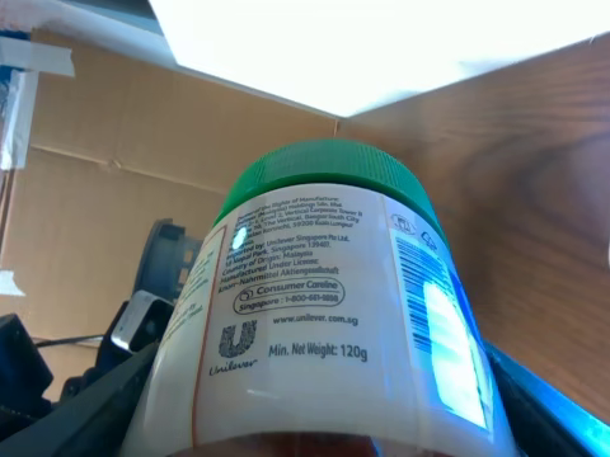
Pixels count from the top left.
> Tell me the distance between the spot at pixel (x=334, y=29) and the spot at pixel (x=165, y=74). Report lengths in cm.
52.2 cm.
> Depth ordering question: the spot at pixel (x=223, y=76) in front of the spot at pixel (x=334, y=29) relative to the camera?
No.
> how far apart the spot at pixel (x=229, y=62) and the spot at pixel (x=56, y=194)
Report lengths in cm.
44.1 cm.
> the camera and the spot at pixel (x=577, y=47) less than 20 cm apart?
No.
> Please report how much more distance separates the camera from the spot at pixel (x=165, y=74) than from the spot at pixel (x=364, y=81). Report lengths in cm.
25.7 cm.
> the spot at pixel (x=56, y=194) or the spot at pixel (x=229, y=62) nearer to camera
The spot at pixel (x=229, y=62).
> Find the distance between the spot at pixel (x=223, y=76) and the spot at pixel (x=364, y=81). Report lengths in cm.
38.5 cm.
